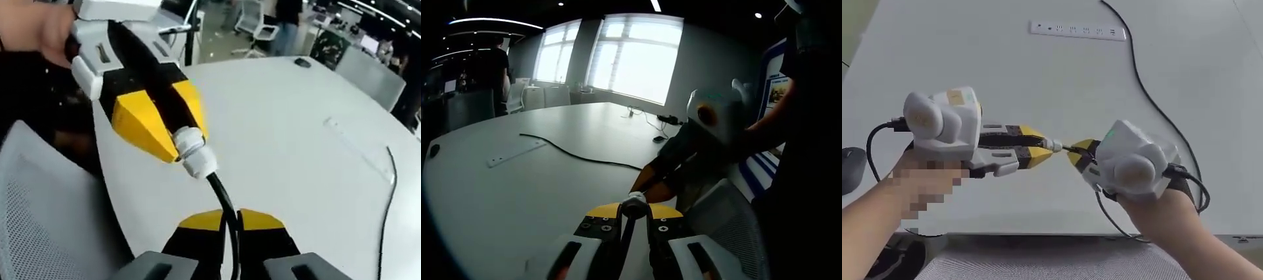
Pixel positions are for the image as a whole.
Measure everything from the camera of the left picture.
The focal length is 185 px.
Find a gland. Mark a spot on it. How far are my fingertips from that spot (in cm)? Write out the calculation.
Where the fingertips would meet: at (230, 205), depth ≈ 12.5 cm
Gland: at (195, 153), depth ≈ 10.3 cm
Forward = object depth - fingertip depth = 10.3 - 12.5 = -2.2 cm
Right of the fingertips ≈ -2.0 cm
Down from the fingertips ≈ -4.3 cm
Distance = sqrt(forward^2 + right^2 + down^2) = sqrt((-2.2)^2 + (-2.0)^2 + (-4.3)^2) = 5.2 cm
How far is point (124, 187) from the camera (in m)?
0.27
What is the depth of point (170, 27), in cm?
50.4
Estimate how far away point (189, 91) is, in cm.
12.8
